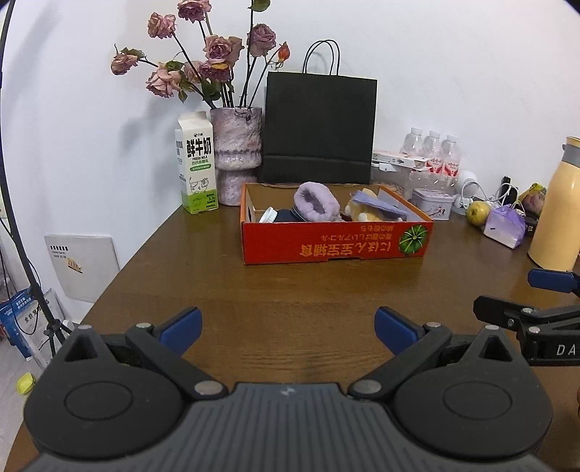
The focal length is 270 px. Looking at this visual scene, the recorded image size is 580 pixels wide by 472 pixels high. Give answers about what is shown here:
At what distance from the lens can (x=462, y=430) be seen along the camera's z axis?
3.7 cm

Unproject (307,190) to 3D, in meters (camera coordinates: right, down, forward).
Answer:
(0.035, -0.096, 0.490)

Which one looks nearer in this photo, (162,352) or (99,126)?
(162,352)

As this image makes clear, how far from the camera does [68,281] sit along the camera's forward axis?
0.91 m

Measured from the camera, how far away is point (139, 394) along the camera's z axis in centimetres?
5.0

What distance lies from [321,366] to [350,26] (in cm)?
76.6

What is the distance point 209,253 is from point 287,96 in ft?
1.25

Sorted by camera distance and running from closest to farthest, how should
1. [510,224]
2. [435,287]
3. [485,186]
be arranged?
[435,287] → [510,224] → [485,186]

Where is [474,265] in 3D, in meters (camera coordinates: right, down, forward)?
(0.356, 0.045, 0.428)

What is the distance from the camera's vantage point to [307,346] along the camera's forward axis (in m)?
0.27

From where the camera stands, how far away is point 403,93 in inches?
24.35

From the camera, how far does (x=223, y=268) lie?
0.41 m

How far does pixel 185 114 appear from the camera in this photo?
53.1 cm

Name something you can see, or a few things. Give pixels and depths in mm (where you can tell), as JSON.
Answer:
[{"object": "milk carton", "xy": [196, 163], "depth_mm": 559}, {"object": "fluffy purple slipper", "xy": [315, 205], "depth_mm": 491}, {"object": "red cardboard box", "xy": [337, 245], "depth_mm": 415}, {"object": "purple cloth", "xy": [382, 205], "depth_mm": 431}, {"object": "black paper bag", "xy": [319, 127], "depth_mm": 571}, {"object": "yellow flask", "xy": [558, 203]}]

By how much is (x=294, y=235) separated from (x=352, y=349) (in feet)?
0.61

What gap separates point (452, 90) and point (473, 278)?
57.4 cm

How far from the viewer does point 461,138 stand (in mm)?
661

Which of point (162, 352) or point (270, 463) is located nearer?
point (270, 463)
